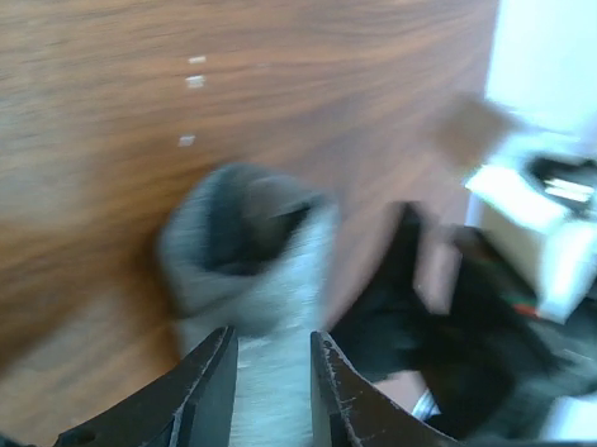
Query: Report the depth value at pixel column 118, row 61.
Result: 5.6 in, roughly.
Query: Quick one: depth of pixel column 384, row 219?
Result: Roughly 14.1 in.
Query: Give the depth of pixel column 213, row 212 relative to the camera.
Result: Close to 7.3 in.
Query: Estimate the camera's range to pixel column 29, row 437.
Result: Approximately 5.6 in.
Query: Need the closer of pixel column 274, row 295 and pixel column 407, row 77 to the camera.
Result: Pixel column 274, row 295 is closer.
